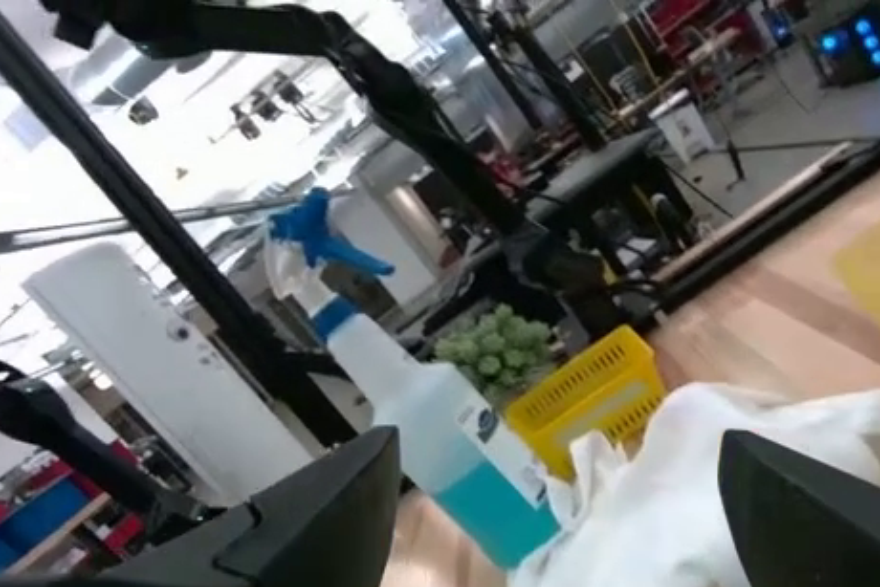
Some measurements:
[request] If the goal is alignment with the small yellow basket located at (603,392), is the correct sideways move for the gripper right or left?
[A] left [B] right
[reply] B
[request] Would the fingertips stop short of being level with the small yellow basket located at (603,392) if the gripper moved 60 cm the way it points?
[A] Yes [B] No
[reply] B
